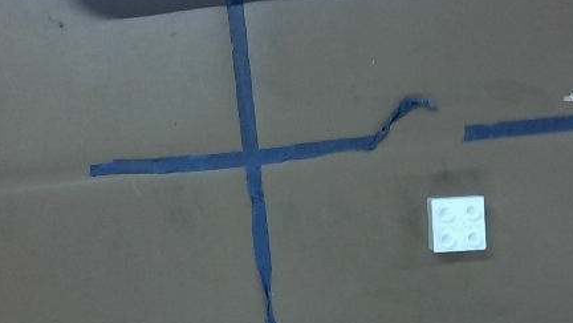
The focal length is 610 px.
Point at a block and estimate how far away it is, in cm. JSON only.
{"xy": [455, 217], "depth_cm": 36.8}
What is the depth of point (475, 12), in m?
0.39
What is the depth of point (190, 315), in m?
0.39
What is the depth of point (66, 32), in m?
0.38
